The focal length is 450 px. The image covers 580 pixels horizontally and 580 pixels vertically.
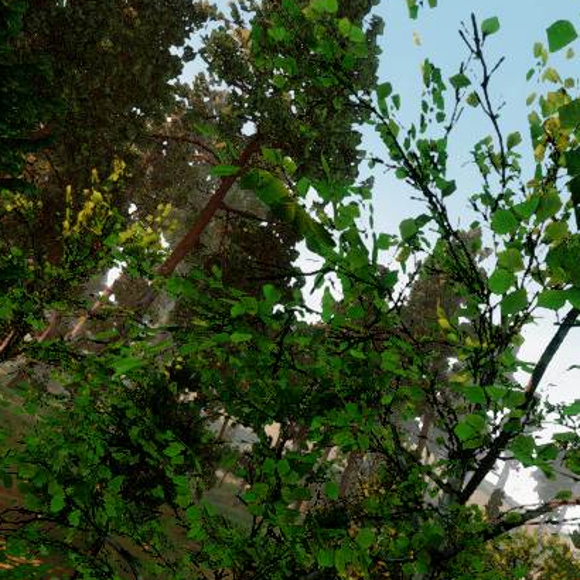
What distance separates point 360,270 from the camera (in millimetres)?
4935

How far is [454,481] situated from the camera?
7.14 m

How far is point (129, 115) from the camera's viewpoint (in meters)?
39.6

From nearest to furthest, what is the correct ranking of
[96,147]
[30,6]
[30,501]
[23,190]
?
[30,501] → [23,190] → [30,6] → [96,147]

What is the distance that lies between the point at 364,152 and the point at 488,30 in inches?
1489

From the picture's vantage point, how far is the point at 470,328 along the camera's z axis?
65.5 metres

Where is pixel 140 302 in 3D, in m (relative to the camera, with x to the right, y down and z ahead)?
(-11.89, 1.16, 36.66)

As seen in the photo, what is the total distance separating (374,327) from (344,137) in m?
28.3

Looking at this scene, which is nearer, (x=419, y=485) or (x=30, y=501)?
(x=30, y=501)

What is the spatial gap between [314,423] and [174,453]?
3242mm

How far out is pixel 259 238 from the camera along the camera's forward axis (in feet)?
146

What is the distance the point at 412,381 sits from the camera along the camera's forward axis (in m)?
63.5

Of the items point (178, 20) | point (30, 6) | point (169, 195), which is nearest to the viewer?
point (30, 6)

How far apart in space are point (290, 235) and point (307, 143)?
993cm

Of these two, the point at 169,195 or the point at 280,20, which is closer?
the point at 280,20

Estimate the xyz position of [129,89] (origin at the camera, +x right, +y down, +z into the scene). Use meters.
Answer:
(-12.95, -15.89, 39.41)

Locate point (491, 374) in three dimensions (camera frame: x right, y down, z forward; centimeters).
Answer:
(362, 153, 790)

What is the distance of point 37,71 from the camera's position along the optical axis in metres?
8.59

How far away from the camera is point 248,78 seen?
38234 mm

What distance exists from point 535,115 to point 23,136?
29239 millimetres

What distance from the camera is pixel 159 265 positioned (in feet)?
257

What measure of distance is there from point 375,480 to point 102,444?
109 ft

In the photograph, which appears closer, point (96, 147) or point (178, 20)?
point (96, 147)
